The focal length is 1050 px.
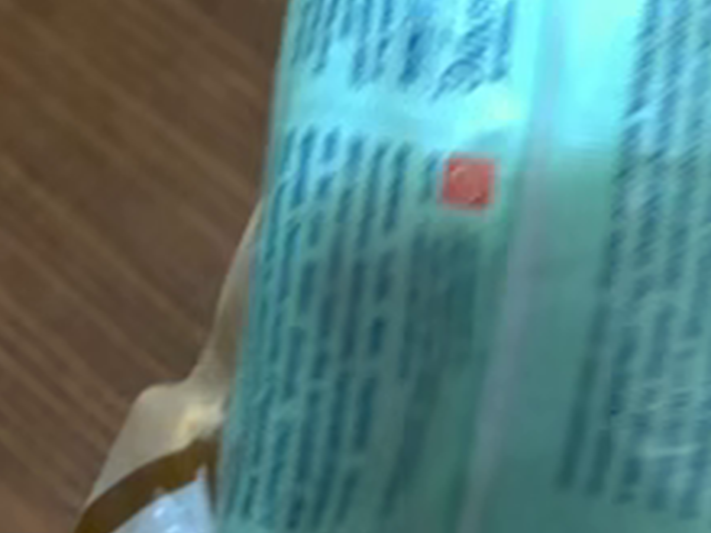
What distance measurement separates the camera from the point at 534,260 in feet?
0.341

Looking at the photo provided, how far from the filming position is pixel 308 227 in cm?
10.7

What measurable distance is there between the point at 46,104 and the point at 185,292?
43 millimetres

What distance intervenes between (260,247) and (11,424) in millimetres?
89

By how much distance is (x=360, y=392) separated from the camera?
0.338ft

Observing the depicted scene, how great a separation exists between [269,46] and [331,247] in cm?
8.2

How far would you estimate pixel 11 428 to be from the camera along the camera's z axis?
0.586ft

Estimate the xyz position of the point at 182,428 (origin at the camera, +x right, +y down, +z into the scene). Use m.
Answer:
(-0.024, 0.022, 0.146)

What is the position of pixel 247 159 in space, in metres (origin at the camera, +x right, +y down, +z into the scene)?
(-0.018, -0.018, 0.177)

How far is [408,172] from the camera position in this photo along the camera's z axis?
106 millimetres

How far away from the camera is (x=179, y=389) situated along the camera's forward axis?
0.152 m

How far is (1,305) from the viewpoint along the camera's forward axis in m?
0.182

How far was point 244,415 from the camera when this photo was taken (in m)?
0.107

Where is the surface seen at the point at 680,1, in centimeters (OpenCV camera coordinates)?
(3.4, -2.8, 10.8)

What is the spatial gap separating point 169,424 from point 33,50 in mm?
79

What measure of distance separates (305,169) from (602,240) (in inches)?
1.22

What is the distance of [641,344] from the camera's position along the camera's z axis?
103 mm
